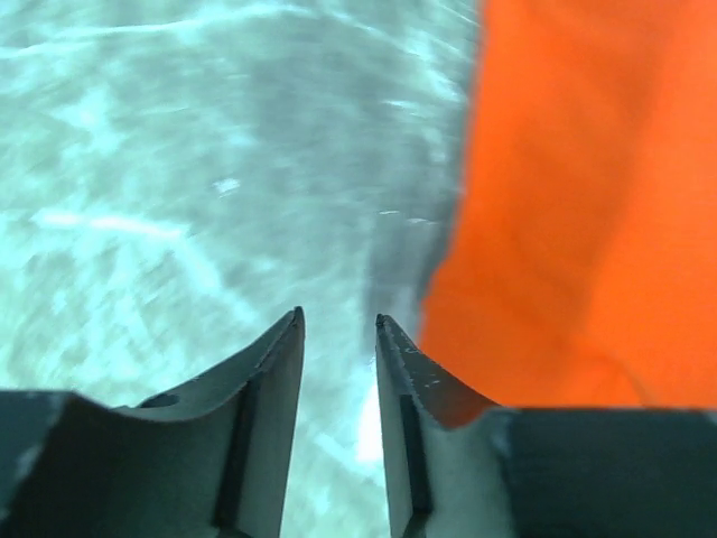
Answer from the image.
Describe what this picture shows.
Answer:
A dark two-fingered gripper points towards a pale green, marbled-looking surface with a bright orange, cloth-like item lying on it.
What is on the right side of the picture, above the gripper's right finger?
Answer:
It is a piece of bright orange material that looks like fabric.
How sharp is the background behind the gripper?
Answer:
Soft and blurry
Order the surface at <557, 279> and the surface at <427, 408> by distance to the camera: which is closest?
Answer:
the surface at <427, 408>
